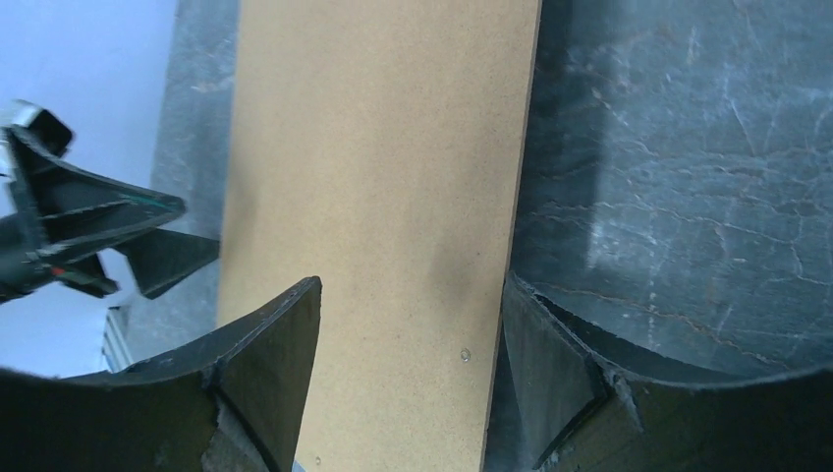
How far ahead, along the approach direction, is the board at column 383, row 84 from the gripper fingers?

5.2 inches

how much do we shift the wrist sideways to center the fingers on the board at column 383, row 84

0.6 inches to the left

